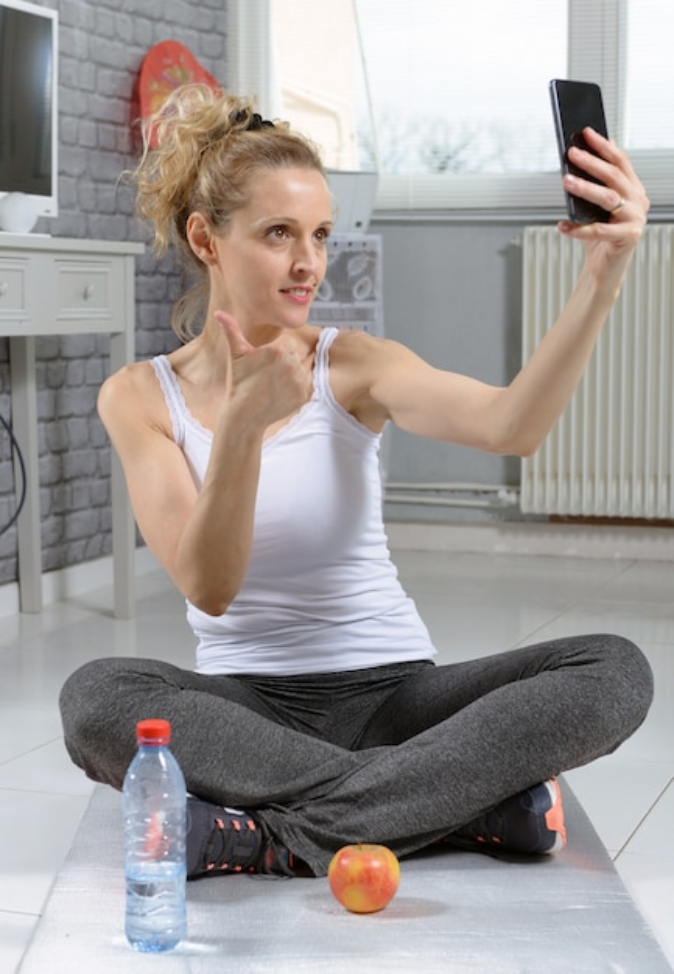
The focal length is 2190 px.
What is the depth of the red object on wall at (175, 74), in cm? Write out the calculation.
Opposite edges: (133, 146), (213, 76)
Real size ≈ 24.8 cm
Apparent size = √((213 − 133)² + (146 − 76)²) = 106 px
Depth = focal length × real size ÷ apparent size = 2190 × 24.8 ÷ 106 = 512.4 cm
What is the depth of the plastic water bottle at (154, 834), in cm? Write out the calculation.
Opposite edges: (156, 718), (155, 952)
Real size ≈ 23.4 cm
Apparent size = √((156 − 155)² + (952 − 718)²) = 234 px
Depth = focal length × real size ÷ apparent size = 2190 × 23.4 ÷ 234 = 219.0 cm
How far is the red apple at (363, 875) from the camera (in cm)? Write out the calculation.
Opposite edges: (327, 878), (400, 878)
Real size ≈ 7.5 cm
Apparent size = 400 − 327 = 73 px
Depth = focal length × real size ÷ apparent size = 2190 × 7.5 ÷ 73 = 225.0 cm
